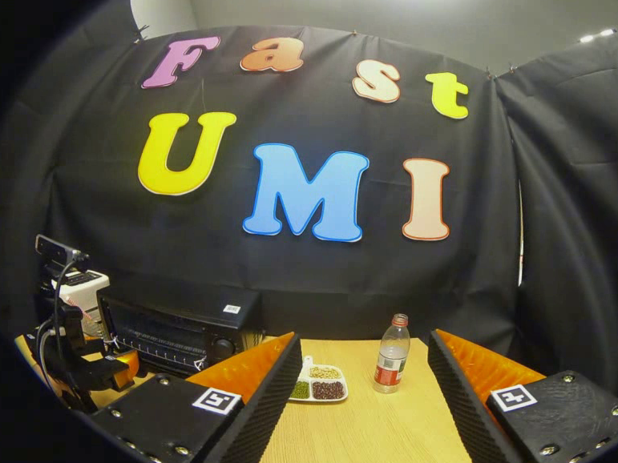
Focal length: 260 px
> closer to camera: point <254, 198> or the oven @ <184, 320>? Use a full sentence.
Of the two, point <254, 198> and the oven @ <184, 320>, the one nearest the camera is the oven @ <184, 320>.
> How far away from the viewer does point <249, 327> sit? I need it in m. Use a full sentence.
Point <249, 327> lies at roughly 0.48 m from the camera.
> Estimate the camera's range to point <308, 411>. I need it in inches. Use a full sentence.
The estimated depth of point <308, 411> from the camera is 15 in.
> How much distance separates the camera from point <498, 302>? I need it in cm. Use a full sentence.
The depth of point <498, 302> is 69 cm.
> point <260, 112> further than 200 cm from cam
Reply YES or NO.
NO
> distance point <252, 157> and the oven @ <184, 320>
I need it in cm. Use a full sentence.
The estimated distance from the oven @ <184, 320> to point <252, 157> is 53 cm.
